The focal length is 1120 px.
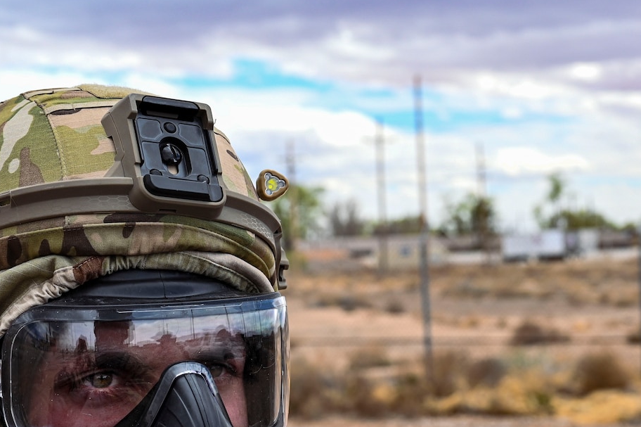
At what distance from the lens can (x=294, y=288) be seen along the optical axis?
47462 millimetres

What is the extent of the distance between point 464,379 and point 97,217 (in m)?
15.4

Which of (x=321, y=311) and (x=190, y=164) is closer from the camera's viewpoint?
(x=190, y=164)

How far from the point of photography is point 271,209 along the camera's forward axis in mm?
2989

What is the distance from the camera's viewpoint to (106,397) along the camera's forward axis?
8.12ft

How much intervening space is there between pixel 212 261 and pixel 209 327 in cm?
22

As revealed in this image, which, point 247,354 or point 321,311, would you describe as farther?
point 321,311

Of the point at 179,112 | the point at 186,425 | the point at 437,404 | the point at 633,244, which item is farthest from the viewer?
the point at 633,244

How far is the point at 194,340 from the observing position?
255 centimetres

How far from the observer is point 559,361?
19427 millimetres

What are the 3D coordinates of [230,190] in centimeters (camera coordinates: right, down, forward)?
(-22, -6, 287)

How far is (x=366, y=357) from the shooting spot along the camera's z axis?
2150 cm

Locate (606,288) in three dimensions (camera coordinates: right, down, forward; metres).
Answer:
(10.76, 2.82, 41.41)

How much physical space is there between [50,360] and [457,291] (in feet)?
133

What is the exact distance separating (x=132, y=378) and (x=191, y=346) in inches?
5.8

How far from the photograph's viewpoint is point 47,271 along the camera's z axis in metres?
2.62

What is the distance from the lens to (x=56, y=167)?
279cm

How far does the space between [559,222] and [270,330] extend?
3041 inches

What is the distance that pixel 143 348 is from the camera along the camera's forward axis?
2.51 meters

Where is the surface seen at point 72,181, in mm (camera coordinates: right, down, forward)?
(-572, -71, 2684)

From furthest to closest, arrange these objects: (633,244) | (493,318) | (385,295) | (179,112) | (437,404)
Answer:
(633,244) > (385,295) > (493,318) > (437,404) > (179,112)

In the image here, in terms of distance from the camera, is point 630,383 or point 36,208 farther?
point 630,383

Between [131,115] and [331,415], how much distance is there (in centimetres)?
1489
